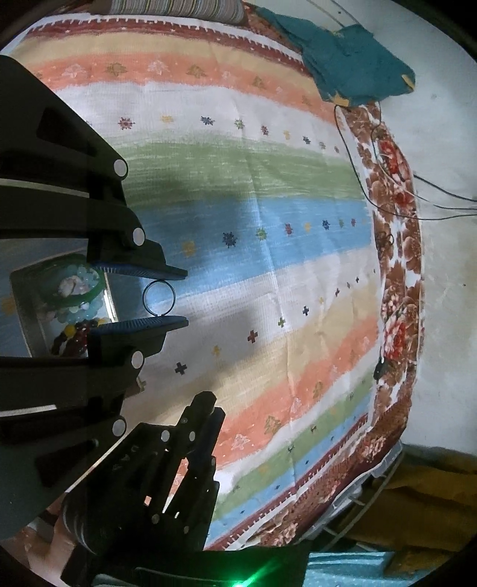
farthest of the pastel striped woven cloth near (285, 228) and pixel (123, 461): the pastel striped woven cloth near (285, 228)
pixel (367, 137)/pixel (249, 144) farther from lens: pixel (367, 137)
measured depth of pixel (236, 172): 11.7 inches
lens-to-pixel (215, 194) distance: 11.2 inches
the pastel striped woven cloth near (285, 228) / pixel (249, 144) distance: 6.1 inches
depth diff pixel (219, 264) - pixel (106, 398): 9.1 inches
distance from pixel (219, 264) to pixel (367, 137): 27.5 inches
